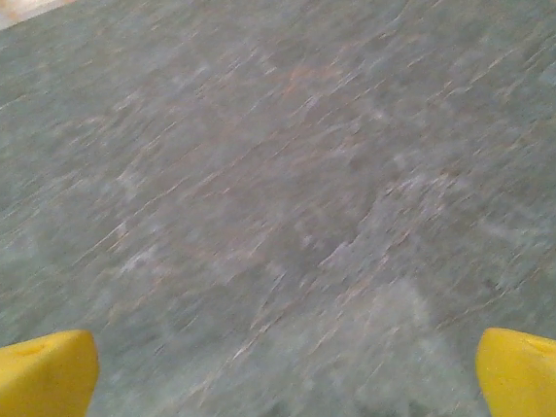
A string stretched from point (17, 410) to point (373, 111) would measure 25.0 centimetres.
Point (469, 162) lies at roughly 23.0 centimetres from the camera.
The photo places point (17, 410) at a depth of 6.9 centimetres.
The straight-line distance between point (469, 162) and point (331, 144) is 8.7 centimetres.
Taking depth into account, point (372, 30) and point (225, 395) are 28.8 centimetres apart.
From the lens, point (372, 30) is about 30.9 centimetres away.
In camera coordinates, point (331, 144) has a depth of 25.8 centimetres.
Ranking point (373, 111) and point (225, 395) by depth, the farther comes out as point (373, 111).
